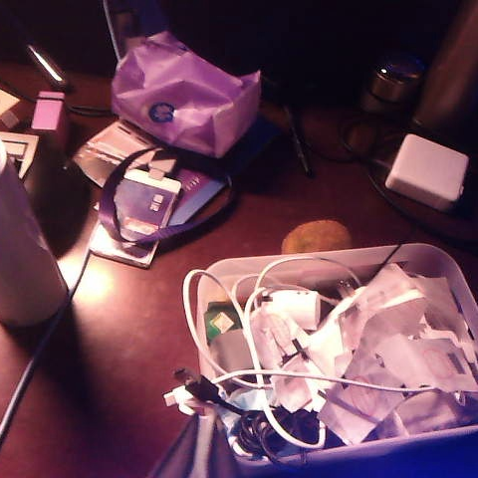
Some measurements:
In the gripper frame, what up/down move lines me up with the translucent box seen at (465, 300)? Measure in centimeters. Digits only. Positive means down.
14.6
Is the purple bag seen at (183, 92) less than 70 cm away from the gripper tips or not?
Yes.
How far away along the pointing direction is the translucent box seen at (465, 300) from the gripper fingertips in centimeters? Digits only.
24.1
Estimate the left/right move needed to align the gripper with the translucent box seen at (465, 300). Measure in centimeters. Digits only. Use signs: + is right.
18.5
